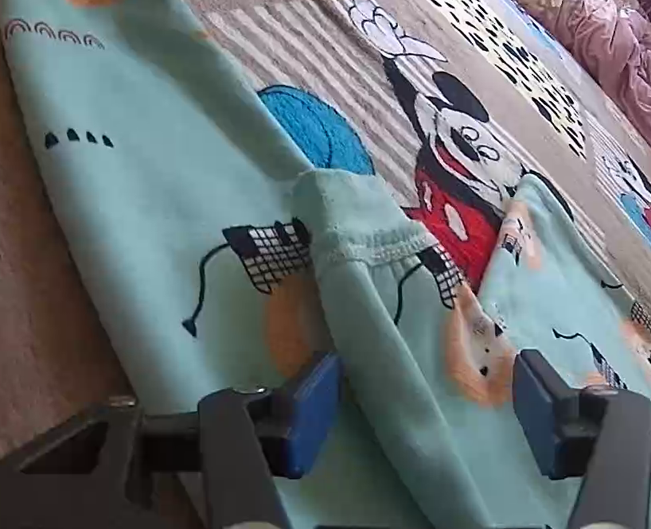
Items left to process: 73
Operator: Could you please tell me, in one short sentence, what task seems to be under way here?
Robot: The gripper seems to be handling or folding a piece of clothing.
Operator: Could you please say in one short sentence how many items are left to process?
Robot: There are 73 items left to process.
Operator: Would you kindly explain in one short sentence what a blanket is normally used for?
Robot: A blanket is normally used to keep someone warm, especially in bed.
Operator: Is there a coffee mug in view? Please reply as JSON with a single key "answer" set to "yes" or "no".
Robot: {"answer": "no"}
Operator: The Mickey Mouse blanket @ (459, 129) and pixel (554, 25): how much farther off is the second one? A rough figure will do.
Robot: around 75 centimeters
